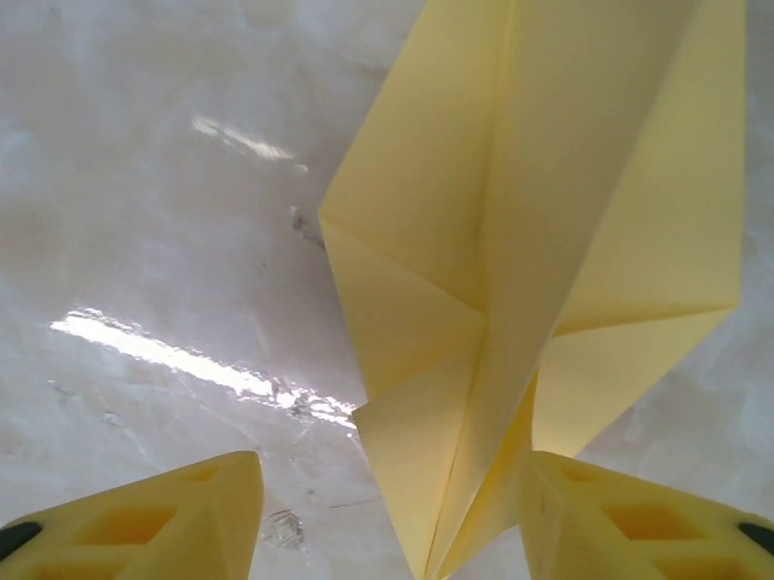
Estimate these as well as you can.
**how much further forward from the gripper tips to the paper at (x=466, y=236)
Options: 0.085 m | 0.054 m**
0.054 m

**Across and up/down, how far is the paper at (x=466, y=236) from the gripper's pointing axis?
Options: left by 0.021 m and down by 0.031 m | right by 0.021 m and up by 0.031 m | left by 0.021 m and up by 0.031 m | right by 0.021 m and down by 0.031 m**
right by 0.021 m and up by 0.031 m

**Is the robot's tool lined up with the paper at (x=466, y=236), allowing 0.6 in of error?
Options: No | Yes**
No

